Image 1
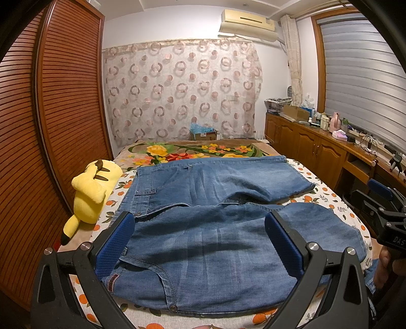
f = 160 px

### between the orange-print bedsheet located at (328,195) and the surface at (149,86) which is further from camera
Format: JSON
{"result": "surface at (149,86)"}

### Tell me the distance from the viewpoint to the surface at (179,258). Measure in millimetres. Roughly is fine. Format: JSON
{"result_mm": 214}

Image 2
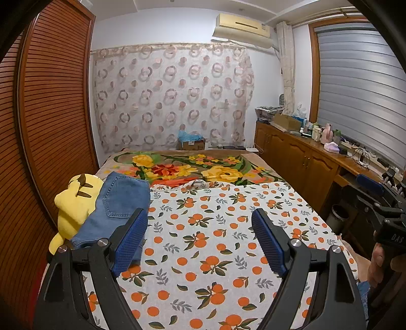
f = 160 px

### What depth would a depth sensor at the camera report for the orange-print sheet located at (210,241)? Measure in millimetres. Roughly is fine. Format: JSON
{"result_mm": 330}

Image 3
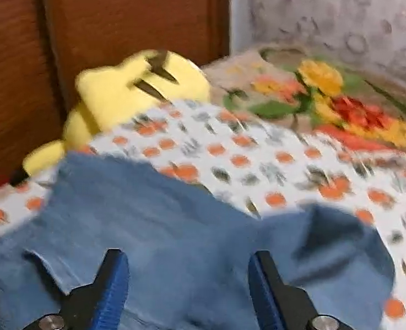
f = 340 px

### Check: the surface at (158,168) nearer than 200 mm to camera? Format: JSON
{"result": false}

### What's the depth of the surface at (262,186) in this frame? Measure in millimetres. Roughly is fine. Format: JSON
{"result_mm": 398}

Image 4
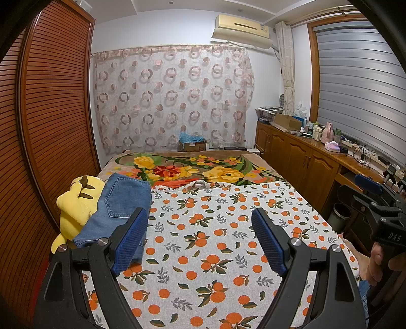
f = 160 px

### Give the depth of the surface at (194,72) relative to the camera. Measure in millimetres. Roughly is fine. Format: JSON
{"result_mm": 1781}

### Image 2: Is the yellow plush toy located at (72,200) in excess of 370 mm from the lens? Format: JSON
{"result": true}

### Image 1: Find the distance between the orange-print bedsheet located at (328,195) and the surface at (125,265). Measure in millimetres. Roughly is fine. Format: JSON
{"result_mm": 536}

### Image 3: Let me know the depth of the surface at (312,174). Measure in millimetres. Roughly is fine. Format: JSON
{"result_mm": 412}

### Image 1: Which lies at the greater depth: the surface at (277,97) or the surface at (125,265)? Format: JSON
{"result": "surface at (277,97)"}

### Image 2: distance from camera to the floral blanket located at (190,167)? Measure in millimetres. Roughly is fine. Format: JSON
{"result_mm": 1253}

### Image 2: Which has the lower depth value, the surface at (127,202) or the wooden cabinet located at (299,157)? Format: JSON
{"result": "surface at (127,202)"}

